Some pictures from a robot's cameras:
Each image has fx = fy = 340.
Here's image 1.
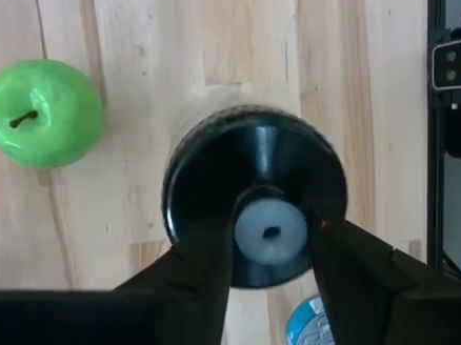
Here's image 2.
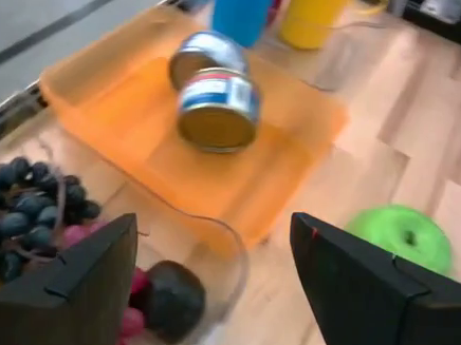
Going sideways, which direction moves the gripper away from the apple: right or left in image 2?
left
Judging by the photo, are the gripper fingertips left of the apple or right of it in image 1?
right
